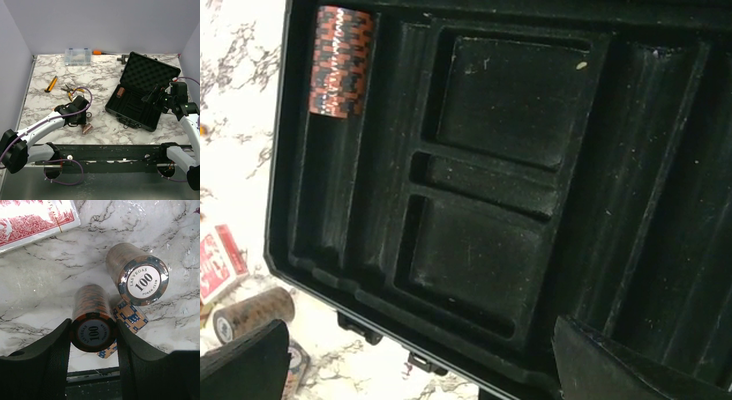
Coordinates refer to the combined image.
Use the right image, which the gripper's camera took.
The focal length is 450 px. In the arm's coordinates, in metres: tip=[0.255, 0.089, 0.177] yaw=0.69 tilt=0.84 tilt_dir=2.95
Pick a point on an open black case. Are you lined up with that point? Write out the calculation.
Open black case: at (528, 217)
Where the gripper would land if lowered straight down: (572, 248)
Gap right in the image ≈ -0.025 m
Gap up in the image ≈ 0.017 m
Image right, in the arm's axes = (cos(yaw), sin(yaw)) = (cos(0.69), sin(0.69)) = (0.771, 0.637)
Image up, in the arm's axes = (-sin(yaw), cos(yaw)) = (-0.637, 0.771)
Move = gap right × image right + gap up × image up = -0.025 × (0.771, 0.637) + 0.017 × (-0.637, 0.771) = (-0.030, -0.003) m
Target = tip + move = (0.255, 0.089) + (-0.030, -0.003) = (0.225, 0.086) m
Length of the move = √((-0.030)² + (-0.003)²) = 0.030 m
Lined up (within 0.02 m)? 0.030 ≥ 0.02, so no
